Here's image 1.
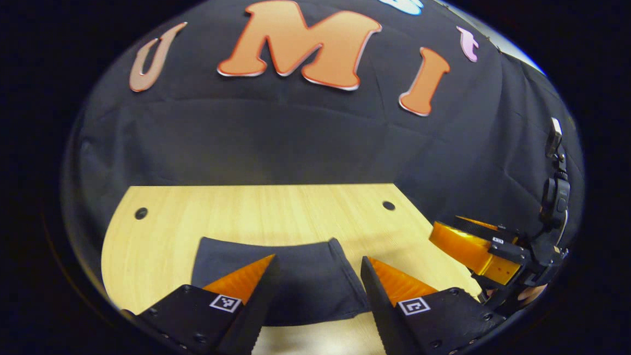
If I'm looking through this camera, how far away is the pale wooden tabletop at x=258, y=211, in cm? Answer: 44.2 cm
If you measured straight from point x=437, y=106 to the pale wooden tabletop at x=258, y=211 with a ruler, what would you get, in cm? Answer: 61.7 cm
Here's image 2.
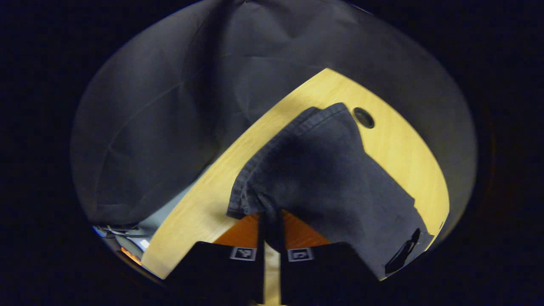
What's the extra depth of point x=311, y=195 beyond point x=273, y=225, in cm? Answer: 3.0 cm
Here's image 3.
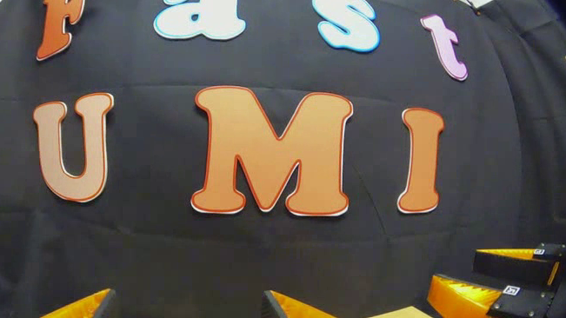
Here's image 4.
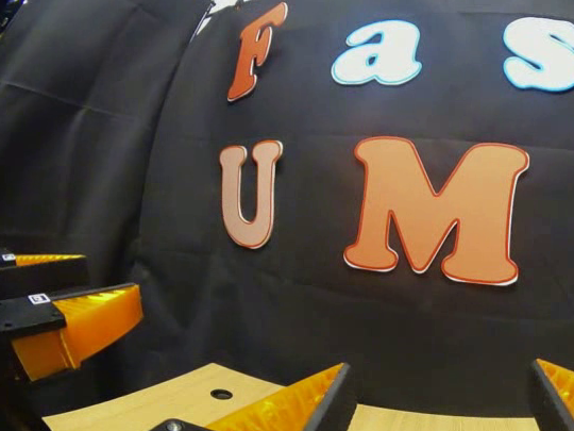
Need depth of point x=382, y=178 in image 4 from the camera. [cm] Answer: 67.0 cm
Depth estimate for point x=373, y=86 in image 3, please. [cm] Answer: 64.0 cm
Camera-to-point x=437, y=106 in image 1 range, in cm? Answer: 38.2 cm
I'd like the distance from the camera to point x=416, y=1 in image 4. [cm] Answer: 67.0 cm
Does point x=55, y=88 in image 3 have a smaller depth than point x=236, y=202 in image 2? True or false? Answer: False
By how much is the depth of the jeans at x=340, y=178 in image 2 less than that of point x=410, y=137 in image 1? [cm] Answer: 31.7 cm
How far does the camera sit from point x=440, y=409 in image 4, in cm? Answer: 59.1 cm
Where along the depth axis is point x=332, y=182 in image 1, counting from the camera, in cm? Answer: 60.1 cm
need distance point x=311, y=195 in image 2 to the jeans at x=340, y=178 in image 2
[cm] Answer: 4.5 cm
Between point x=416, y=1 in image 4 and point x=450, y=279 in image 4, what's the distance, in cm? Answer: 77.2 cm
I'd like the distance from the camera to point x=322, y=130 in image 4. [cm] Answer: 76.8 cm
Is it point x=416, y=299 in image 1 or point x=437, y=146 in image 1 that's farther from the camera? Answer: Point x=437, y=146 in image 1
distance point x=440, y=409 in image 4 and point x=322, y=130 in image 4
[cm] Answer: 76.9 cm
